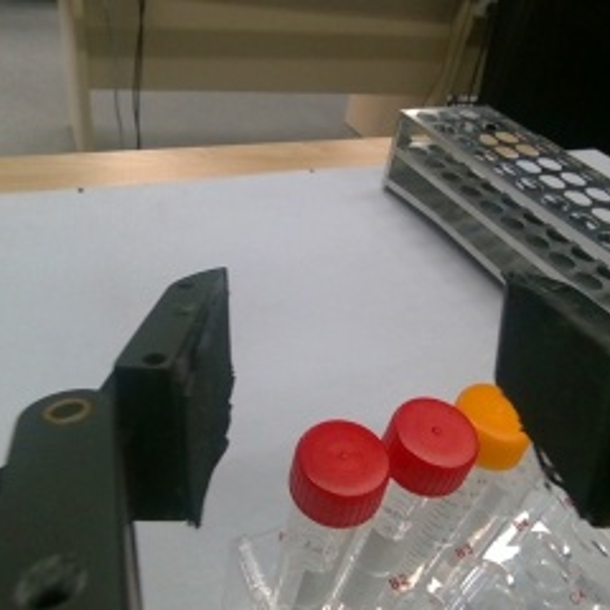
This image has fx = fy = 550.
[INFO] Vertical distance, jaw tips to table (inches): 6
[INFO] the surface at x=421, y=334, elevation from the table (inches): 0
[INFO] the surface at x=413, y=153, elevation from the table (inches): 2
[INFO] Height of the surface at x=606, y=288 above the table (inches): 2
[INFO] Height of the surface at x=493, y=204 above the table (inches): 2
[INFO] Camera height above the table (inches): 9
